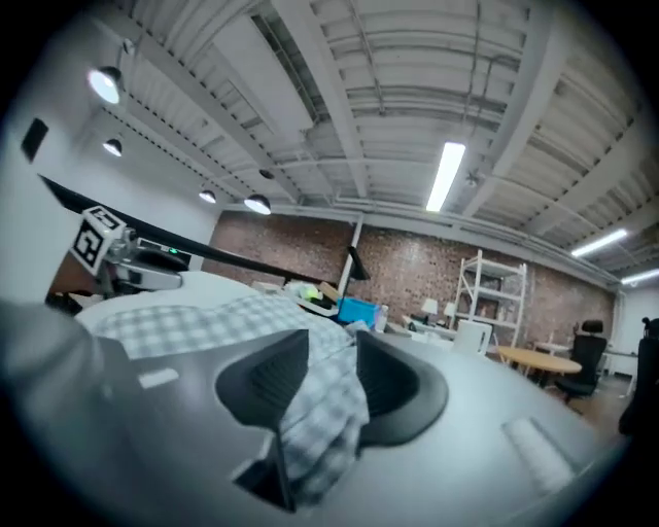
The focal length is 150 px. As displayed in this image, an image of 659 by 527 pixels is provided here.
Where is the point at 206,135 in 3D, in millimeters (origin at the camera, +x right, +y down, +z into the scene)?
(-2669, -2583, 2250)

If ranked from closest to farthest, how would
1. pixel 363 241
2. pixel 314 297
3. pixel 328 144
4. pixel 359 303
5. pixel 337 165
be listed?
pixel 314 297, pixel 359 303, pixel 328 144, pixel 337 165, pixel 363 241

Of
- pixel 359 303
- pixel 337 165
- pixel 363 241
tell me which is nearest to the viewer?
pixel 359 303

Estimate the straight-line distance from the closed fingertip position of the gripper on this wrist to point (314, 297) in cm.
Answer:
87.4

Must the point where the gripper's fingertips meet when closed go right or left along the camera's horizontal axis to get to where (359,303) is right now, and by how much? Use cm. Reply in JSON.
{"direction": "right", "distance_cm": 27.6}

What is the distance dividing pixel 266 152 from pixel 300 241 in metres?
2.092

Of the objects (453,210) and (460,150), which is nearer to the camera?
(460,150)

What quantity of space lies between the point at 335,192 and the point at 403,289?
91.98 inches

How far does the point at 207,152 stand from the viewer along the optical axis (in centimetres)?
286.2

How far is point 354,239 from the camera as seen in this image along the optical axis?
122.18 inches

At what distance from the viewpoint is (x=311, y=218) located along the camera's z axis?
149.19 inches

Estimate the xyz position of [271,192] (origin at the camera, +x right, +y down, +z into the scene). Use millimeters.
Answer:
(-1839, -1934, 4373)

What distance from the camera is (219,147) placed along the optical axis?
265.0 cm

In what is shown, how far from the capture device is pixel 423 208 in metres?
2.434

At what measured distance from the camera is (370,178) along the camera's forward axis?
2.644m

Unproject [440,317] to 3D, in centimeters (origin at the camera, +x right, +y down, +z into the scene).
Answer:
(191.0, 108.0, 231.0)

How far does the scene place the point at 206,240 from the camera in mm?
4997

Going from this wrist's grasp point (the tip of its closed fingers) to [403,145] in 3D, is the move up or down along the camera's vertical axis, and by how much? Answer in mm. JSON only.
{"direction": "up", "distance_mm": 1562}

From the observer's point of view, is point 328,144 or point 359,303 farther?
point 328,144

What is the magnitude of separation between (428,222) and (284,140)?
3075 mm

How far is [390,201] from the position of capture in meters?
3.078

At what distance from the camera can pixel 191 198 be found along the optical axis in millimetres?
4098

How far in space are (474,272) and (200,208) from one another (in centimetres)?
796.7

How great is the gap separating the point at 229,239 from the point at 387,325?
220.13 inches

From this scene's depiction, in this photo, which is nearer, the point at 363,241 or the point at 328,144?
the point at 328,144

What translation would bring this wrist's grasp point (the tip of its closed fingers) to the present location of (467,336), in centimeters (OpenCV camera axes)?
(70.3, 35.5, 48.3)

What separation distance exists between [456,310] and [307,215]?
3794 mm
